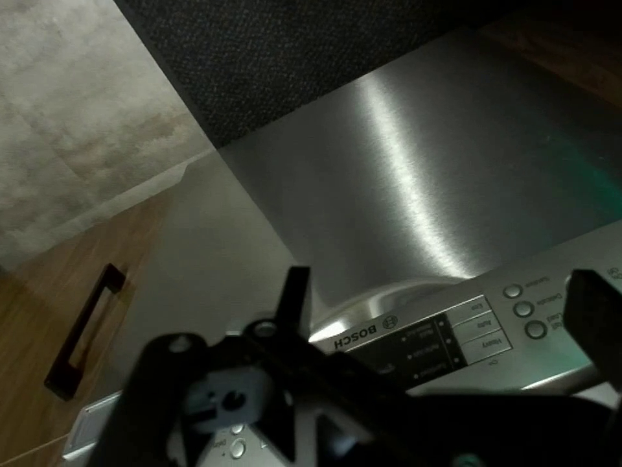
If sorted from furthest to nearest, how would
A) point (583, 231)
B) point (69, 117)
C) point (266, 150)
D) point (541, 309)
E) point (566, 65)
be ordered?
point (69, 117)
point (266, 150)
point (566, 65)
point (583, 231)
point (541, 309)

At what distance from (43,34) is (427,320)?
0.90 m

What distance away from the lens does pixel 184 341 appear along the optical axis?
109 mm

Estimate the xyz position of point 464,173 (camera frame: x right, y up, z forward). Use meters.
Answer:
(0.158, 0.062, 0.479)

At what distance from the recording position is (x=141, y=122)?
3.277 ft

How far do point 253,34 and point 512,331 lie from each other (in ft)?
2.62

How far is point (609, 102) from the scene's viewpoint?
1.571 ft

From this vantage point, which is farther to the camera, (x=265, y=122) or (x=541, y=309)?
(x=265, y=122)

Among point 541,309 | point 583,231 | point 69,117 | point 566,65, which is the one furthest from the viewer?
point 69,117

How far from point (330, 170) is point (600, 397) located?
1.446 feet

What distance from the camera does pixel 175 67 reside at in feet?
3.09

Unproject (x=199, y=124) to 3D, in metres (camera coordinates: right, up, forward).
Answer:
(-0.227, 0.225, 1.004)

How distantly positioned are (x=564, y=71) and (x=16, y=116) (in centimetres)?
97.4

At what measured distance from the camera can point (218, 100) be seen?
0.98m

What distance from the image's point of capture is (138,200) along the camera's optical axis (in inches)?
42.77

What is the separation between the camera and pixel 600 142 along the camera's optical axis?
41.1cm

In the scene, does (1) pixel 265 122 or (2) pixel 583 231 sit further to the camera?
(1) pixel 265 122

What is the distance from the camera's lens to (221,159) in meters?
0.89

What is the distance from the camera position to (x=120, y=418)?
8.8cm

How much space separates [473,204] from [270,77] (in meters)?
0.64

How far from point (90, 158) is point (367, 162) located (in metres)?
0.68

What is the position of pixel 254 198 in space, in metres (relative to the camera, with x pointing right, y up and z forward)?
(-0.078, 0.050, 0.682)

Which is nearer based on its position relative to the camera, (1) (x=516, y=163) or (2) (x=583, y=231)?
(2) (x=583, y=231)
